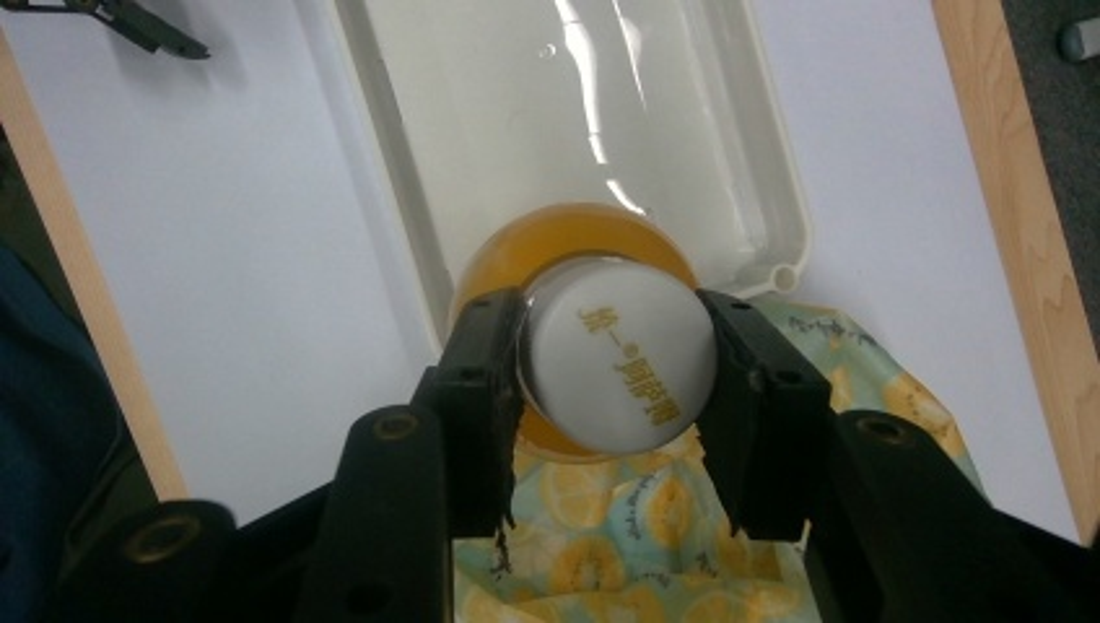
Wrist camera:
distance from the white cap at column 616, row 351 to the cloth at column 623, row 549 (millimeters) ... 268
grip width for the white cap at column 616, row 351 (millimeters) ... 32
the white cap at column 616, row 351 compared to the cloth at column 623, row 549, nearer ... white cap
